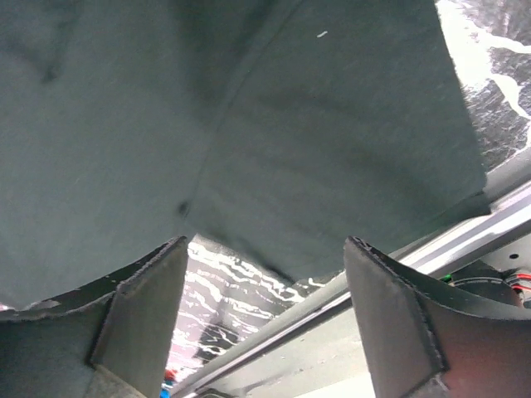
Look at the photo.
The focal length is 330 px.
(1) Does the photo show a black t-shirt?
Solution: Yes.
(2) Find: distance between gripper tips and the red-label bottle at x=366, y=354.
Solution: This photo doesn't show any red-label bottle.
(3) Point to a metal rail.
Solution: x=333, y=297
